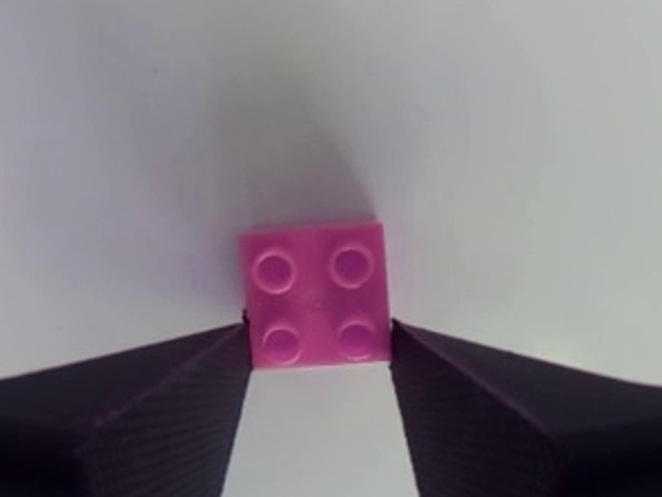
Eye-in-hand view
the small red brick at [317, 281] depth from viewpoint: 12 cm
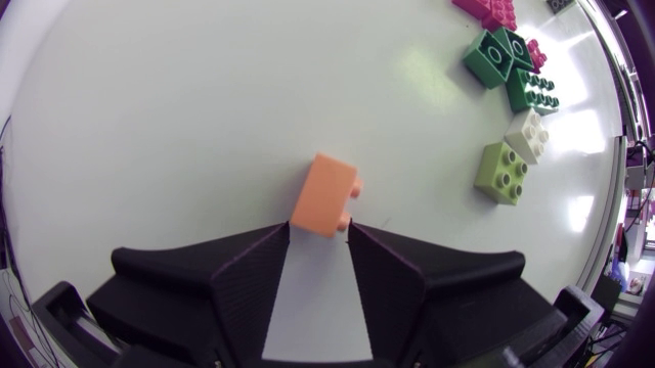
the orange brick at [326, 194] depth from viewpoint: 9 cm
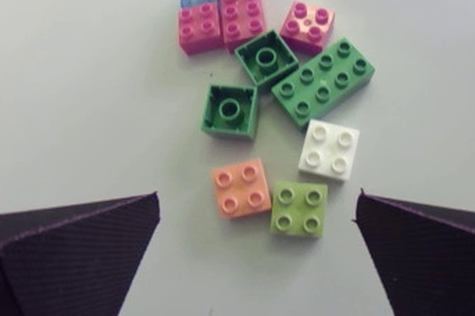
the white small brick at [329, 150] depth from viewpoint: 18 cm
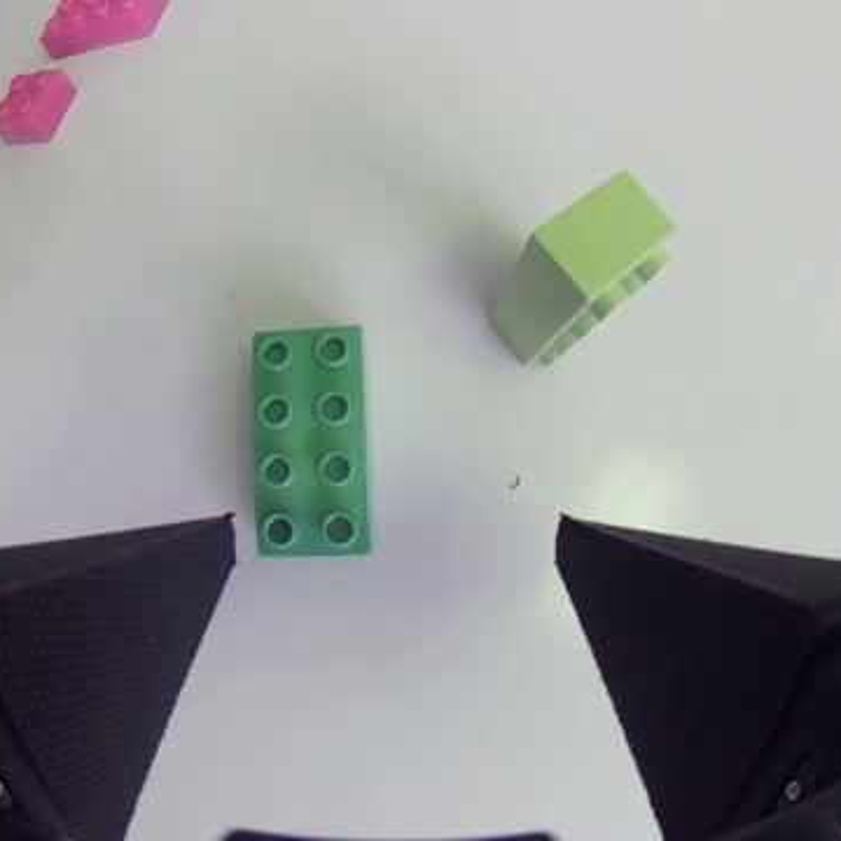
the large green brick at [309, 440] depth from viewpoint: 14 cm
